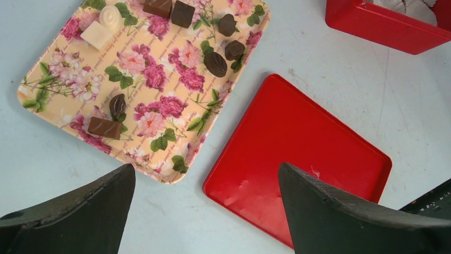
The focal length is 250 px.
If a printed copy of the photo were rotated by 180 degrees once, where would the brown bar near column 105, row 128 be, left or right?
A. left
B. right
B
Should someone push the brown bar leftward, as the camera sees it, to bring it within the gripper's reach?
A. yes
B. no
B
